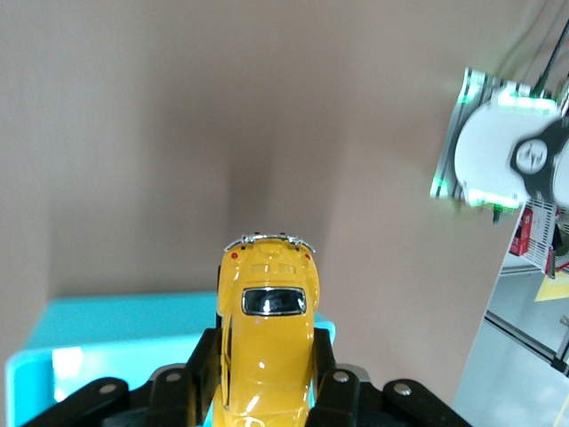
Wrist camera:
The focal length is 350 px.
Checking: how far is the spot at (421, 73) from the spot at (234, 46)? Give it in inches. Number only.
9.8
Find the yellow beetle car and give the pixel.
(267, 343)
